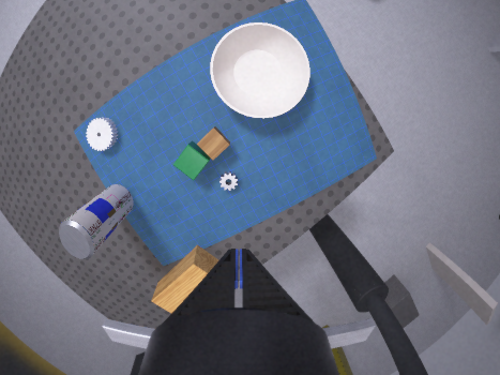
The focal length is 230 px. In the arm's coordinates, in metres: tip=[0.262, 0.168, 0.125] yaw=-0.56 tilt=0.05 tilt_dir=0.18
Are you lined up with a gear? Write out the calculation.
Gear: at (226, 183)
Going straight down, the gripper lands at: (234, 180)
Offset right in the picture ≈ -0.011 m
Offset up in the picture ≈ -0.005 m
Picture right, in the arm's axes = (cos(yaw), sin(yaw)) = (cos(-0.56), sin(-0.56)) = (0.847, -0.531)
Picture up, in the arm's axes = (-sin(yaw), cos(yaw)) = (0.531, 0.847)
Move = offset right · picture right + offset up · picture up = -0.011 · (0.847, -0.531) + (-0.005) · (0.531, 0.847) = (-0.012, 0.002) m
Goal = tip + move = (0.262, 0.168) + (-0.012, 0.002) = (0.250, 0.170) m
Distance to move = √((-0.012)² + 0.002²) = 0.012 m
Lined up (within 0.02 m)? 0.012 < 0.02, so yes
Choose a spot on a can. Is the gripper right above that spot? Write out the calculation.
Can: at (95, 221)
Going straight down, the gripper lands at: (234, 180)
Offset right in the picture ≈ -0.163 m
Offset up in the picture ≈ -0.016 m
Picture right, in the arm's axes = (cos(yaw), sin(yaw)) = (cos(-0.56), sin(-0.56)) = (0.847, -0.531)
Picture up, in the arm's axes = (-sin(yaw), cos(yaw)) = (0.531, 0.847)
Move = offset right · picture right + offset up · picture up = -0.163 · (0.847, -0.531) + (-0.016) · (0.531, 0.847) = (-0.147, 0.073) m
Goal = tip + move = (0.262, 0.168) + (-0.147, 0.073) = (0.115, 0.241) m
Distance to move = √((-0.147)² + 0.073²) = 0.164 m
Lined up (within 0.02 m)? 0.164 ≥ 0.02, so no
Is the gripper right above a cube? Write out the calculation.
Cube: at (214, 143)
Going straight down, the gripper lands at: (234, 180)
Offset right in the picture ≈ -0.024 m
Offset up in the picture ≈ 0.056 m
Picture right, in the arm's axes = (cos(yaw), sin(yaw)) = (cos(-0.56), sin(-0.56)) = (0.847, -0.531)
Picture up, in the arm's axes = (-sin(yaw), cos(yaw)) = (0.531, 0.847)
Move = offset right · picture right + offset up · picture up = -0.024 · (0.847, -0.531) + 0.056 · (0.531, 0.847) = (0.009, 0.060) m
Goal = tip + move = (0.262, 0.168) + (0.009, 0.060) = (0.271, 0.228) m
Distance to move = √(0.009² + 0.060²) = 0.061 m
Lined up (within 0.02 m)? 0.061 ≥ 0.02, so no
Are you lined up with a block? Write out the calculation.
Block: at (192, 161)
Going straight down, the gripper lands at: (234, 180)
Offset right in the picture ≈ -0.053 m
Offset up in the picture ≈ 0.034 m
Picture right, in the arm's axes = (cos(yaw), sin(yaw)) = (cos(-0.56), sin(-0.56)) = (0.847, -0.531)
Picture up, in the arm's axes = (-sin(yaw), cos(yaw)) = (0.531, 0.847)
Move = offset right · picture right + offset up · picture up = -0.053 · (0.847, -0.531) + 0.034 · (0.531, 0.847) = (-0.027, 0.057) m
Goal = tip + move = (0.262, 0.168) + (-0.027, 0.057) = (0.235, 0.225) m
Distance to move = √((-0.027)² + 0.057²) = 0.063 m
Lined up (within 0.02 m)? 0.063 ≥ 0.02, so no
